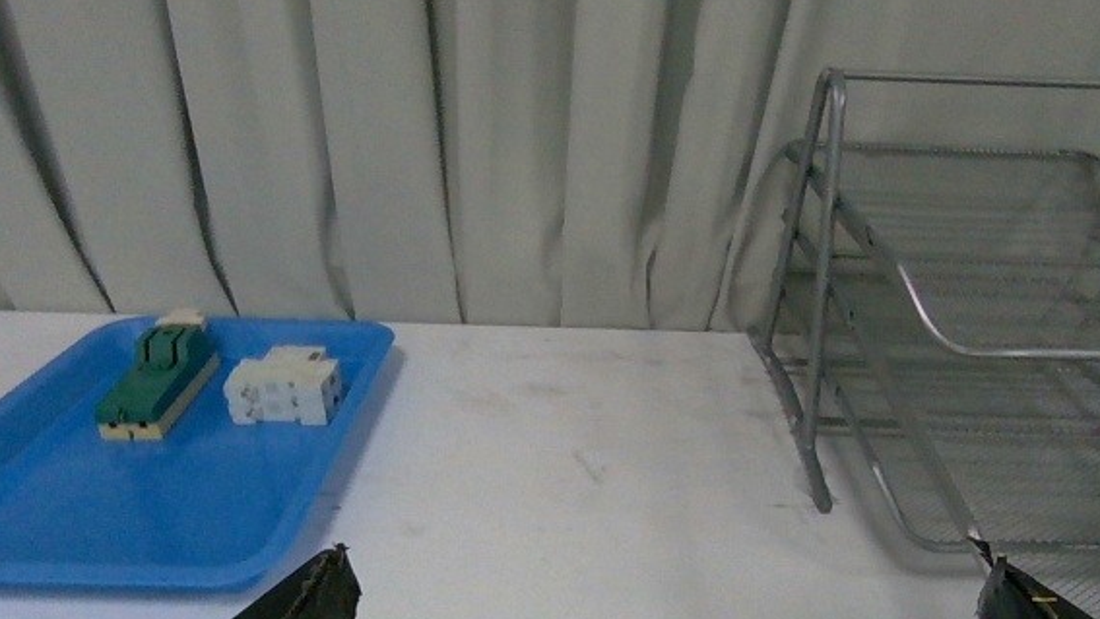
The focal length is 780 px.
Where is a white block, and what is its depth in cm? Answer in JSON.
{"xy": [282, 389], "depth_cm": 56.6}
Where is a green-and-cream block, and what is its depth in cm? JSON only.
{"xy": [154, 377], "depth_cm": 58.0}
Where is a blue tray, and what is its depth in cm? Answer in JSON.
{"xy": [163, 480], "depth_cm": 52.9}
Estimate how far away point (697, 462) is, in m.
0.567
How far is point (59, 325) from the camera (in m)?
0.708
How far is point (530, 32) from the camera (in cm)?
58.2
